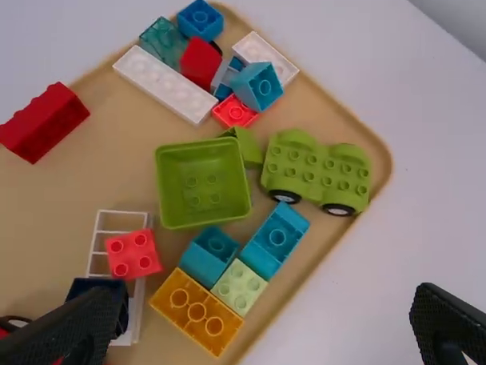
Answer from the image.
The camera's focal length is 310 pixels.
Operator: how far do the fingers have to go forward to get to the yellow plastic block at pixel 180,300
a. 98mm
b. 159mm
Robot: a.
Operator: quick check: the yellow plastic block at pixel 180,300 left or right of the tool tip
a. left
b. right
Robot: a.
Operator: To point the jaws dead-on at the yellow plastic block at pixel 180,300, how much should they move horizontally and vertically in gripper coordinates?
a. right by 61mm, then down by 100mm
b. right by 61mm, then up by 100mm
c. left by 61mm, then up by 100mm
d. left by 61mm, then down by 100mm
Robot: d.
